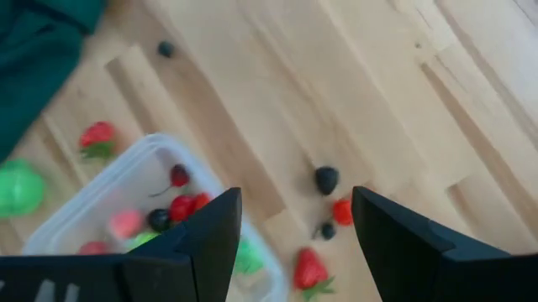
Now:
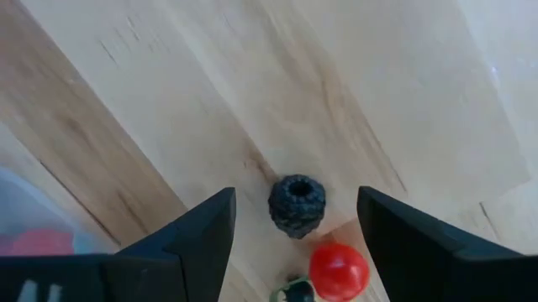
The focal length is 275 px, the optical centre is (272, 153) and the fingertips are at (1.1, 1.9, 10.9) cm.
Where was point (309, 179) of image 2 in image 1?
[331, 167]
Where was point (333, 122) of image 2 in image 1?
[338, 141]
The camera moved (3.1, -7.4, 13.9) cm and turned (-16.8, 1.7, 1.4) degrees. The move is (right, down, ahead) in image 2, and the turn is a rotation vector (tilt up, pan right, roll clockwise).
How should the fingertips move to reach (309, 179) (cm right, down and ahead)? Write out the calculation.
Match in image 1: (331, 167)
Lens distortion: small
Without the rotation = (331, 167) rotated by (16.8, -1.7, -1.4) degrees = (323, 84)
Shift in y = 84 - 179 = -95 px
Pixels from centre = 84 - 153 = -69 px
Depth = (focal length * move down - pixels from centre * move ahead) / shift = (275 * (-7.4) - (-69) * 13.9) / (-95) = (-2035 - (-959.1)) / (-95) = -1075.9 / (-95) = 11.3 cm
Right of the camera = (x - centre x) * depth / focal length = (309 - 272) * 11.3 / 275 = 1.5 cm
Down from the camera = (y - centre y) * depth / focal length = (179 - 153) * 11.3 / 275 = 1.1 cm
Offset = (right, down, depth) - fingertips = (1.5, 1.1, 11.3) - (1.1, 1.9, 10.9) = (0.4, -0.8, 0.4) cm
Between the fingers? maybe
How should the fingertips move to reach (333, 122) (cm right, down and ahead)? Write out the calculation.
Match in image 1: (338, 141)
Lens distortion: small
Without the rotation = (338, 141) rotated by (16.8, -1.7, -1.4) degrees = (332, 55)
Shift in y = 55 - 122 = -67 px
Pixels from centre = 55 - 153 = -98 px
Depth = (focal length * move down - pixels from centre * move ahead) / shift = (275 * (-7.4) - (-98) * 13.9) / (-67) = (-2035 - (-1362.2)) / (-67) = -672.8 / (-67) = 10.0 cm
Right of the camera = (x - centre x) * depth / focal length = (333 - 272) * 10.0 / 275 = 2.2 cm
Down from the camera = (y - centre y) * depth / focal length = (122 - 153) * 10.0 / 275 = -1.1 cm
Offset = (right, down, depth) - fingertips = (2.2, -1.1, 10.0) - (1.1, 1.9, 10.9) = (1.1, -3.0, -0.9) cm
Between the fingers? no
